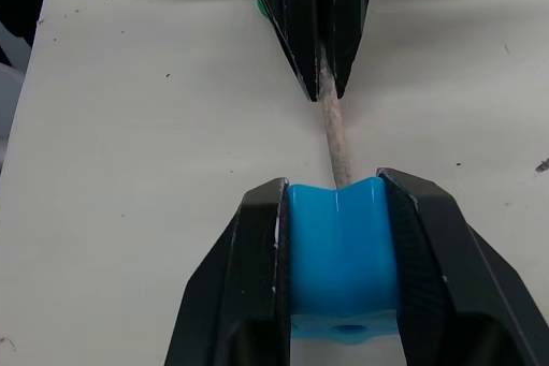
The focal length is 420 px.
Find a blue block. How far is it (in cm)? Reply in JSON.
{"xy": [344, 286], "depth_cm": 7.6}
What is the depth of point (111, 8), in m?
0.158
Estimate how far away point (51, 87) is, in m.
0.141
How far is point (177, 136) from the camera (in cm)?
12.9
